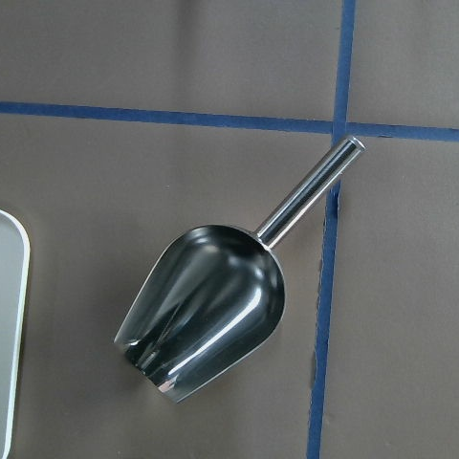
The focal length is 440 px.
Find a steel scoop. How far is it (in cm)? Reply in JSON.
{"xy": [209, 303], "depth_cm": 32.9}
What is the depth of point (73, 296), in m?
0.367
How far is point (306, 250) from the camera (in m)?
0.355
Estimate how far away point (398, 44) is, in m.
0.354
